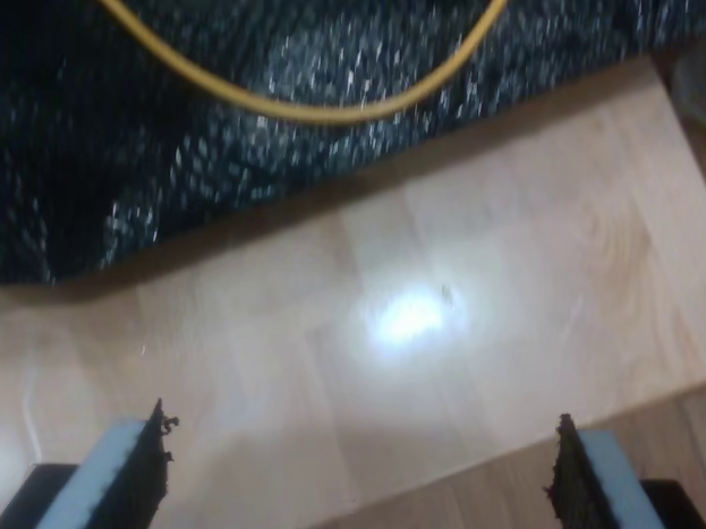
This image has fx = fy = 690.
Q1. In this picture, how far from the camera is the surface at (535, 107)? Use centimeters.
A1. About 37.2 cm from the camera.

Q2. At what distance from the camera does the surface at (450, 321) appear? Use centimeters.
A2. About 35.9 cm.

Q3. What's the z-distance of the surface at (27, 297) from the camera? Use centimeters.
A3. It's roughly 37.0 cm from the lens.

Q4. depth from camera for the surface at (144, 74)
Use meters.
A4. About 0.359 m from the camera.

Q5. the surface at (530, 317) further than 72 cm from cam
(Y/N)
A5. N

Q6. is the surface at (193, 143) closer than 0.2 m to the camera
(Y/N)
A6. N

